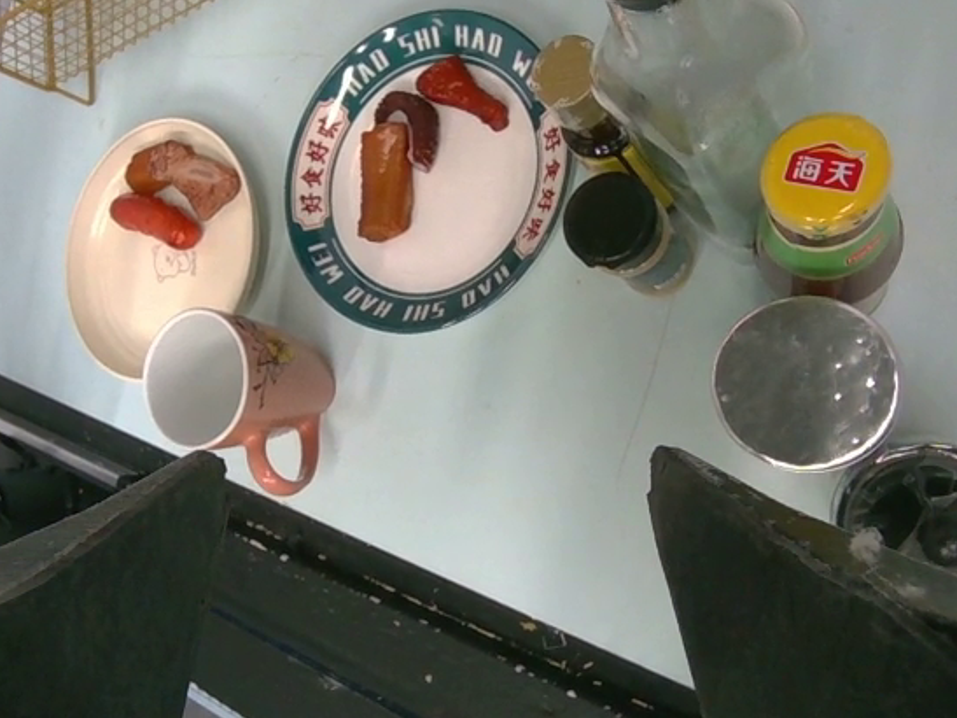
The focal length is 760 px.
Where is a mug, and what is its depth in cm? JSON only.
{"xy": [254, 401], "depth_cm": 41.9}
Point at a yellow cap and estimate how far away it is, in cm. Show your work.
Location: (826, 165)
Edge pixels: (826, 114), (826, 237)
Size in the image = 237 − 114 = 123 px
Actual size ≈ 3.4 cm
Distance = focal length × actual size ÷ size in the image = 760 × 3.4 ÷ 123 = 21.0 cm
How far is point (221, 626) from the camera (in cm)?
53.7
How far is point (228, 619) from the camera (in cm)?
53.6
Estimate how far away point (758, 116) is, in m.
0.228
